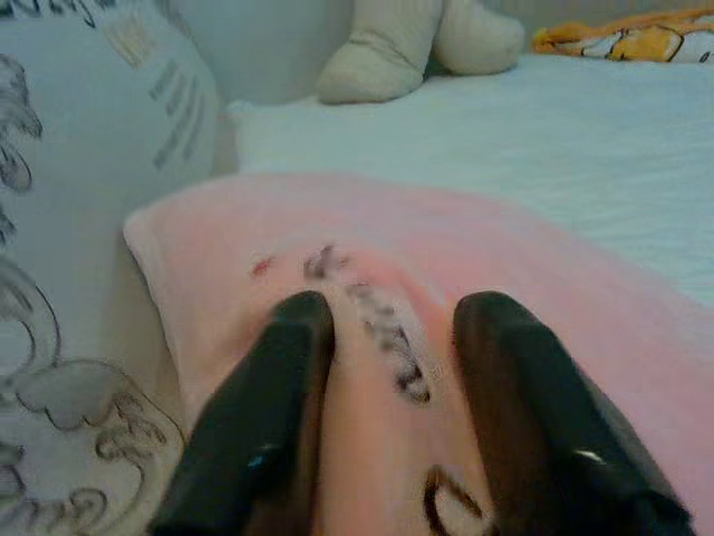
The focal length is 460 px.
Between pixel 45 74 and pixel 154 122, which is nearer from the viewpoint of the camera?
pixel 45 74

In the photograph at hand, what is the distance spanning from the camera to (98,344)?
8.49 inches

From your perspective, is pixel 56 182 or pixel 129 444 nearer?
pixel 129 444

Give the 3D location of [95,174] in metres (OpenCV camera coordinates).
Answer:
(-0.167, -0.060, 0.287)

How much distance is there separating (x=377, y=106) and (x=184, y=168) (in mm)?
578

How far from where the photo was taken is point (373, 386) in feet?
0.290

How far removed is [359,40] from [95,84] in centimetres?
75.2

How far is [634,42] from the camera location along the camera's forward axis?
991 millimetres

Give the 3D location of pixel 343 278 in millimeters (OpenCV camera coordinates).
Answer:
(-5, 2, 127)

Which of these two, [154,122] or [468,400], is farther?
[154,122]

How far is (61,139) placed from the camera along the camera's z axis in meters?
0.272

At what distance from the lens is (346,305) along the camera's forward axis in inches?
4.45

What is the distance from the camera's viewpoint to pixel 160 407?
220 mm

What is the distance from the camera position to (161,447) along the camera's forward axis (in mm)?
208

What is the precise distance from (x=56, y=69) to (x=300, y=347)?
340 mm

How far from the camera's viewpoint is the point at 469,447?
0.267 feet

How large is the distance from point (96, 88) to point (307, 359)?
0.376 m
